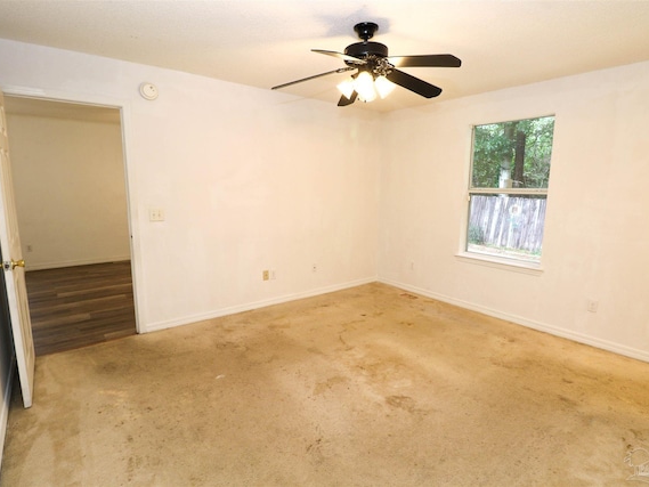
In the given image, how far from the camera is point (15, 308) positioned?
2.03m

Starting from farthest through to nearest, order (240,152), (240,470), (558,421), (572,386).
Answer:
(240,152), (572,386), (558,421), (240,470)

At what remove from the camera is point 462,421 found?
2.10 m

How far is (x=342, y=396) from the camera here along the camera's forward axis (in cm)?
233

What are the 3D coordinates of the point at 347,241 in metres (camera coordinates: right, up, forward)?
(0.30, 0.03, 4.70)

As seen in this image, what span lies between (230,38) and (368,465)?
2.70 metres

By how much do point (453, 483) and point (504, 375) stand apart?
3.94 ft

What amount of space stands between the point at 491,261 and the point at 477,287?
1.14 ft

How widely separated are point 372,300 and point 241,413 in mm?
2417

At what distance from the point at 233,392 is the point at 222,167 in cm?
214

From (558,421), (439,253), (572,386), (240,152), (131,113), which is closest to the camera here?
(558,421)

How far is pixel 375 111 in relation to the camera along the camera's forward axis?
183 inches

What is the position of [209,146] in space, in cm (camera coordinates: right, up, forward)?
(-111, 93, 340)

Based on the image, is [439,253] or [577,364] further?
[439,253]

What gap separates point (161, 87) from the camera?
308 centimetres

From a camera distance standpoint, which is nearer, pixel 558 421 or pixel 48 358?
pixel 558 421

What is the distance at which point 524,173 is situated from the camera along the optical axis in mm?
3551

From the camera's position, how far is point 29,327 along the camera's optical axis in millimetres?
2488

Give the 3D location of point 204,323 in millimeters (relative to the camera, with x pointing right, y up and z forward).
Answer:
(-1187, -791, 3506)

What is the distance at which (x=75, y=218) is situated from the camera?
229 inches

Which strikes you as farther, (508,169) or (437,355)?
(508,169)

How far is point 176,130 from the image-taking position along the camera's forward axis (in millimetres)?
3204

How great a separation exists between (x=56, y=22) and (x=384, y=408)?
10.3 ft
